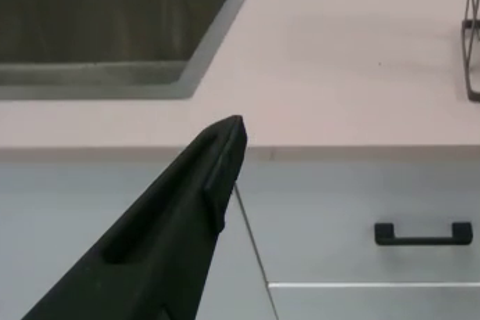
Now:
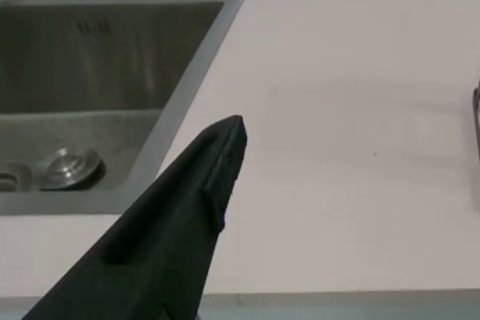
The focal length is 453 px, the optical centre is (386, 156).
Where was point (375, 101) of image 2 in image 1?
[379, 30]
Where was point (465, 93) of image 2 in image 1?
[453, 24]
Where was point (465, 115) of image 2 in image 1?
[453, 39]
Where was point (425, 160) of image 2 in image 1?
[418, 67]
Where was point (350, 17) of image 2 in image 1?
out of view
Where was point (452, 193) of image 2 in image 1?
[440, 87]
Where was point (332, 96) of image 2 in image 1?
[343, 26]
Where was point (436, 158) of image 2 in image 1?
[428, 66]
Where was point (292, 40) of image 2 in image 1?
out of view
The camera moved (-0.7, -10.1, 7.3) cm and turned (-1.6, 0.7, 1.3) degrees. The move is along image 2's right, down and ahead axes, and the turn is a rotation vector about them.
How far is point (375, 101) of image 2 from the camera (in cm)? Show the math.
In image 1: (379, 30)
Lens distortion: small
Corrected for the turn = (379, 30) rotated by (1.6, -0.7, -1.3) degrees = (370, 16)
Disparity in y = 16 - 101 = -85 px
Pixels from centre = 16 - 156 = -140 px
Depth = (focal length · move down - pixels from centre · move ahead) / disparity = (453 · (-10.1) - (-140) · 7.3) / (-85) = (-4575.3 - (-1022)) / (-85) = -3553.3 / (-85) = 41.8 cm
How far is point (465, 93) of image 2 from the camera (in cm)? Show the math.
In image 1: (453, 24)
Lens distortion: small
Corrected for the turn = (453, 24) rotated by (1.6, -0.7, -1.3) degrees = (445, 9)
Disparity in y = 9 - 93 = -84 px
Pixels from centre = 9 - 156 = -147 px
Depth = (focal length · move down - pixels from centre · move ahead) / disparity = (453 · (-10.1) - (-147) · 7.3) / (-84) = (-4575.3 - (-1073.1)) / (-84) = -3502.2 / (-84) = 41.7 cm
